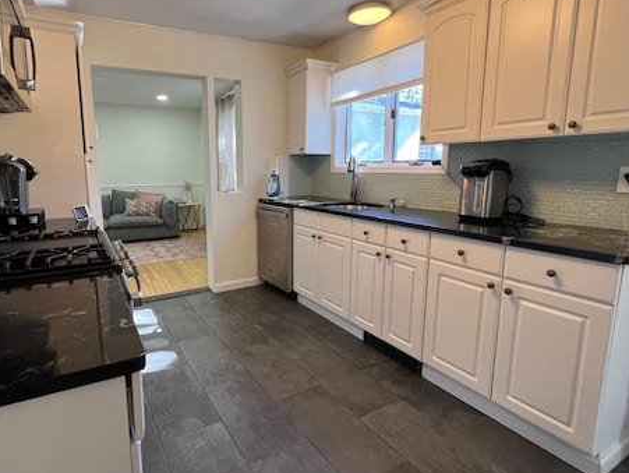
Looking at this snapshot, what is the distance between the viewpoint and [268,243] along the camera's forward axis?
342 centimetres

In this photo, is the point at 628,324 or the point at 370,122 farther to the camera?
the point at 370,122

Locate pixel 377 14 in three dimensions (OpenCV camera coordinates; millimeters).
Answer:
(425, -1594, 2663)

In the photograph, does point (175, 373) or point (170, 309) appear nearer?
point (175, 373)

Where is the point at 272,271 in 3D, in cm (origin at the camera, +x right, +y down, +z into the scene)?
(-42, 32, 340)

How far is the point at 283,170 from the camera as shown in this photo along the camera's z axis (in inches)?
145

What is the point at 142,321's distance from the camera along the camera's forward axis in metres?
2.70

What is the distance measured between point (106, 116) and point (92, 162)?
14.6 ft

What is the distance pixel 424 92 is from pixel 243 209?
191 cm

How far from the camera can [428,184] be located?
2.75 m

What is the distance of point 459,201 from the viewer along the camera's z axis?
242 centimetres

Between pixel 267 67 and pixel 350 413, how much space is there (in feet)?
9.71

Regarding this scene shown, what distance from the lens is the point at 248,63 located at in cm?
327

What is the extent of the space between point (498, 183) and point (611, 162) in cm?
45

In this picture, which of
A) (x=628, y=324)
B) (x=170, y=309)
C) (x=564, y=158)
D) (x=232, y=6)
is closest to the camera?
(x=628, y=324)

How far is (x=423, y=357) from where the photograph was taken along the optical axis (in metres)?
2.15

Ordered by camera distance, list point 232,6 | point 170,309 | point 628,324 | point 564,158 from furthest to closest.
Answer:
point 170,309 > point 232,6 > point 564,158 > point 628,324

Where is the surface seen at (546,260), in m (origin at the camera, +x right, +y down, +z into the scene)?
(0.89, 0.09, 1.61)

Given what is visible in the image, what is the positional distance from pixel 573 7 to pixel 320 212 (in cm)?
173

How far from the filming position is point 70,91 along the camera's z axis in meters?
2.03

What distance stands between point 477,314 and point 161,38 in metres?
2.97

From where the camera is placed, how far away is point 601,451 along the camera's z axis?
1.64m

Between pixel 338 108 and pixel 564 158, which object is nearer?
pixel 564 158
